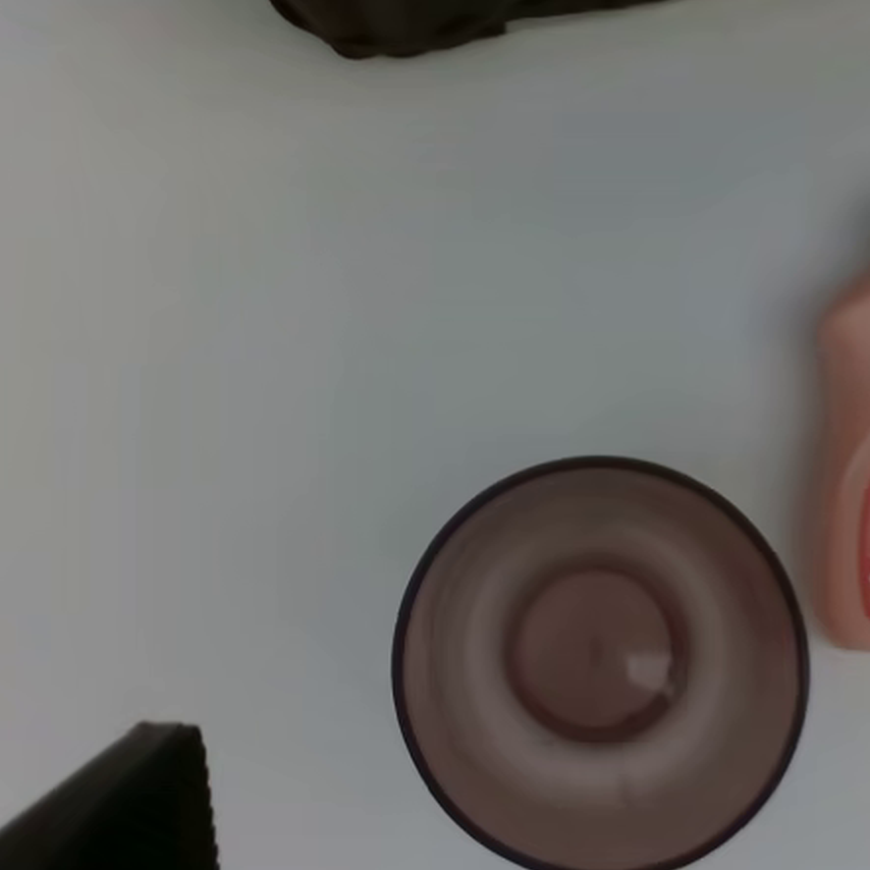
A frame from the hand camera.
(1) Which side should I shove the mauve cup from, left or right, so it slides out of the frame across the closer side edge?
Options: right | left
Solution: left
(2) Which half of the picture (right or left) would you mask so that the mauve cup disappears?
Options: left | right
Solution: right
